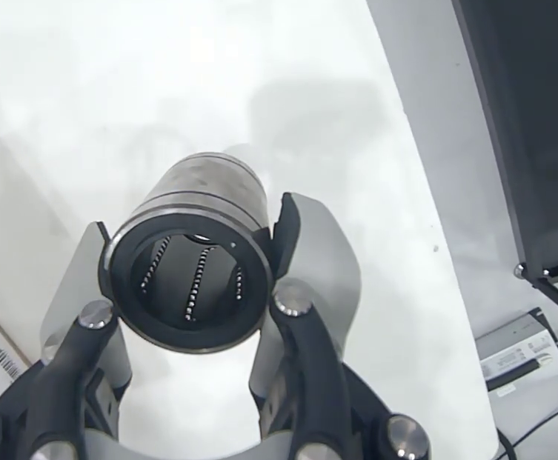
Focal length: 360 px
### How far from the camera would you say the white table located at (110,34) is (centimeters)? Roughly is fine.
19 centimeters.

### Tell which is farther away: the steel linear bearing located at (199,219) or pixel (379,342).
Pixel (379,342).

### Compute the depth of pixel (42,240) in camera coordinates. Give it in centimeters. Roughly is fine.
24 centimeters.

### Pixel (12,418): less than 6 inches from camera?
Yes.

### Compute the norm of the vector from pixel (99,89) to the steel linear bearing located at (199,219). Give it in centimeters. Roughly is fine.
17 centimeters.

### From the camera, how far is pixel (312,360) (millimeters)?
78 millimeters.

